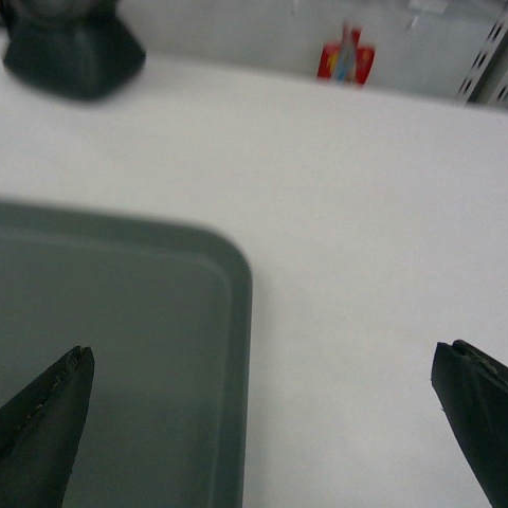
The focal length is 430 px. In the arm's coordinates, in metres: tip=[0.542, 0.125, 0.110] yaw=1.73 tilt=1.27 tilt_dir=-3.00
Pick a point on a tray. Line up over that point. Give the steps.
Tray: pixel (37, 265)
Where the gripper would land: (236, 446)
Offset right in the picture ≈ -0.097 m
Offset up in the picture ≈ 0.085 m
Picture right, in the arm's axes = (cos(yaw), sin(yaw)) = (cos(1.73), sin(1.73)) = (-0.159, 0.987)
Picture up, in the arm's axes = (-sin(yaw), cos(yaw)) = (-0.987, -0.159)
Move = offset right × picture right + offset up × picture up = -0.097 × (-0.159, 0.987) + 0.085 × (-0.987, -0.159) = (-0.068, -0.109) m
Target = tip + move = (0.542, 0.125) + (-0.068, -0.109) = (0.474, 0.016) m
Distance to move = √((-0.068)² + (-0.109)²) = 0.128 m
Lined up to begin with (within 0.02 m)? 0.128 ≥ 0.02, so no
